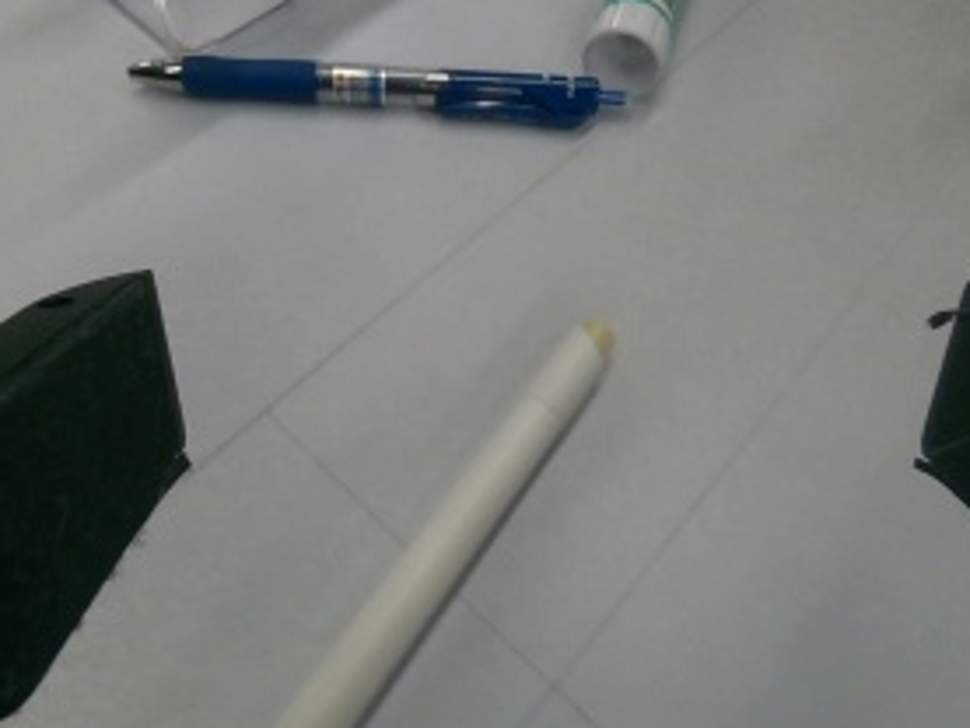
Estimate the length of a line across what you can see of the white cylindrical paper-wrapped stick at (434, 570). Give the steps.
True size ~ 1.4 cm
Edges: (406, 549), (456, 587)
Apparent size = sqrt((456 - 406)**2 + (587 - 549)**2) = 63 px
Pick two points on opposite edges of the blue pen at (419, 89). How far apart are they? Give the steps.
True size ~ 13.7 cm
Edges: (135, 64), (599, 105)
Apparent size = sqrt((599 - 135)**2 + (105 - 64)**2) = 466 px
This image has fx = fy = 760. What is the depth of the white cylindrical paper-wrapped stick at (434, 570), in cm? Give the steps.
Depth = focal length * true size / apparent size = 760 * 1.4 / 63 = 16.9 cm
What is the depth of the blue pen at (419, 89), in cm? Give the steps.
Depth = focal length * true size / apparent size = 760 * 13.7 / 466 = 22.3 cm
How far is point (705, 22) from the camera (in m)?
0.27
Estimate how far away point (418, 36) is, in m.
0.25
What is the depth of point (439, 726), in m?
0.16
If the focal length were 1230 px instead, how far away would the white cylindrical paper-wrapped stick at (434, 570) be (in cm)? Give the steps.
Depth = focal length * true size / apparent size = 1230 * 1.4 / 63 = 27.3 cm
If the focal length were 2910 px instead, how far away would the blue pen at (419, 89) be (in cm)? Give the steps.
Depth = focal length * true size / apparent size = 2910 * 13.7 / 466 = 85.6 cm
